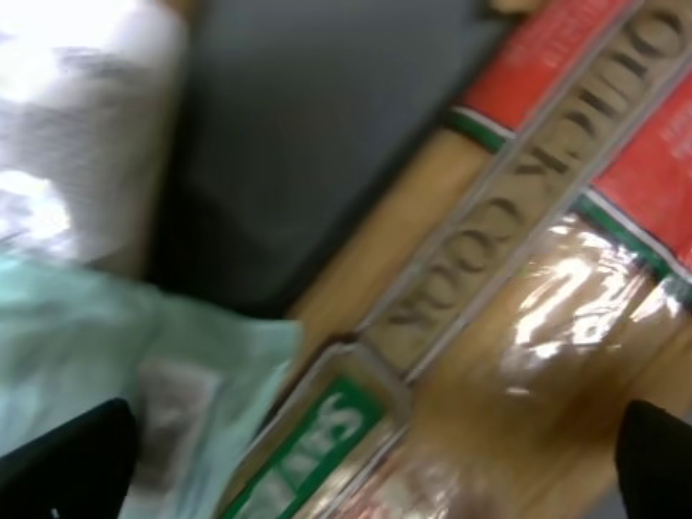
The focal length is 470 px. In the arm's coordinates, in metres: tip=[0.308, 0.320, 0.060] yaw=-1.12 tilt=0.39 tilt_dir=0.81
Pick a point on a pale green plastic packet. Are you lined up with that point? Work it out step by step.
Pale green plastic packet: at (36, 336)
Where the gripper would land: (368, 413)
Gap right in the image ≈ -0.071 m
Gap up in the image ≈ 0.016 m
Image right, in the arm's axes = (cos(yaw), sin(yaw)) = (cos(-1.12), sin(-1.12)) = (0.436, -0.900)
Image up, in the arm's axes = (-sin(yaw), cos(yaw)) = (0.900, 0.436)
Move = gap right × image right + gap up × image up = -0.071 × (0.436, -0.900) + 0.016 × (0.900, 0.436) = (-0.017, 0.071) m
Target = tip + move = (0.308, 0.320) + (-0.017, 0.071) = (0.291, 0.391) m
Distance to move = √((-0.017)² + 0.071²) = 0.073 m
Lined up (within 0.02 m)? 0.073 ≥ 0.02, so no
